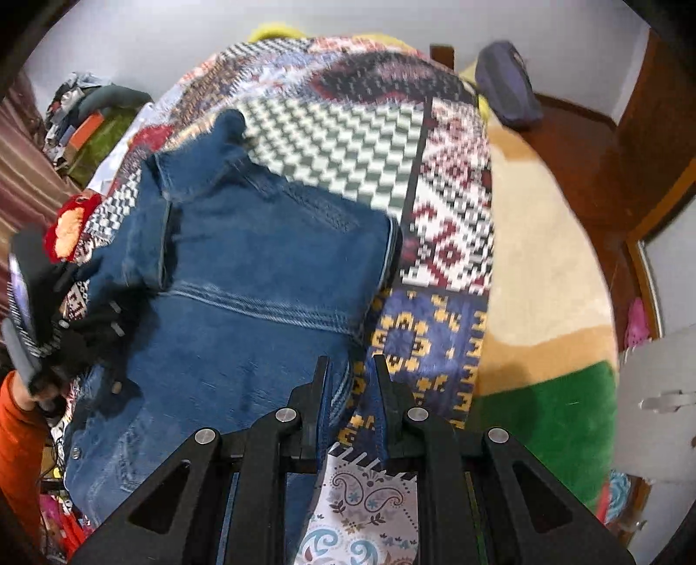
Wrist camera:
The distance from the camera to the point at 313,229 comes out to 21.1 cm.
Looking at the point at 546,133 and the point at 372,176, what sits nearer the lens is the point at 372,176.
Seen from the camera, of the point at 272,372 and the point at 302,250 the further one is the point at 302,250.
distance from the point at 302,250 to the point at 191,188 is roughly 16.0 cm
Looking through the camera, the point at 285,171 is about 24.9 cm away.
